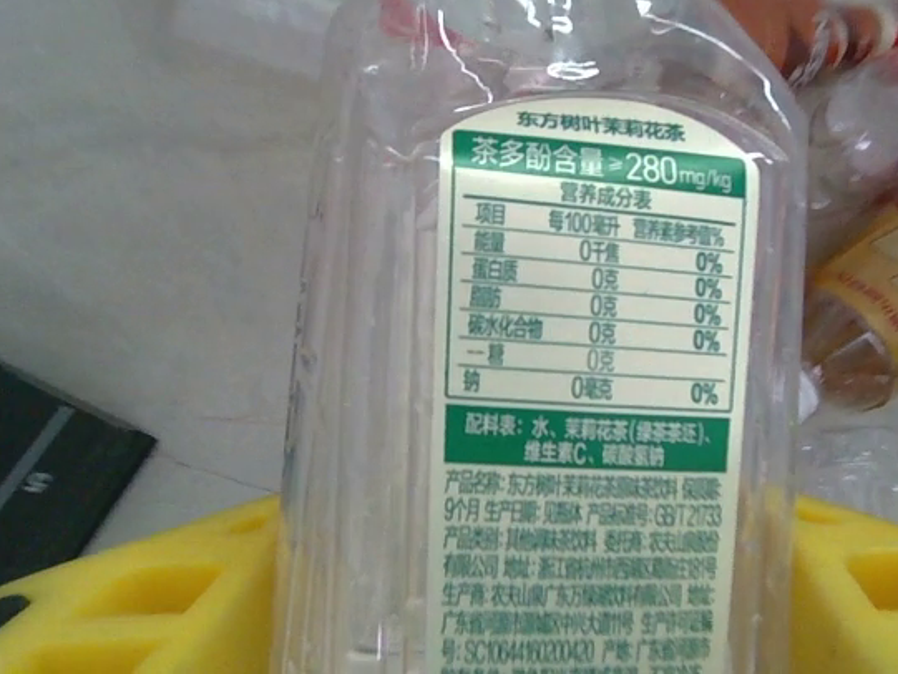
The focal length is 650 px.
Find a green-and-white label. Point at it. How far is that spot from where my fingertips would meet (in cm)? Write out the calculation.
Where the fingertips would meet: at (519, 524), depth ≈ 9.3 cm
Green-and-white label: at (598, 216), depth ≈ 6.3 cm
Ahead = object depth - fingertip depth = 6.3 - 9.3 = -3.0 cm
Right of the fingertips ≈ 0.7 cm
Down from the fingertips ≈ -4.1 cm
Straight-line distance = √(ahead² + right² + down²) = √((-3.0)² + 0.7² + (-4.1)²) = 5.1 cm
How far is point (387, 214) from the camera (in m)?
0.062
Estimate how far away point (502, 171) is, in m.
0.062
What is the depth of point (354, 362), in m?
0.062
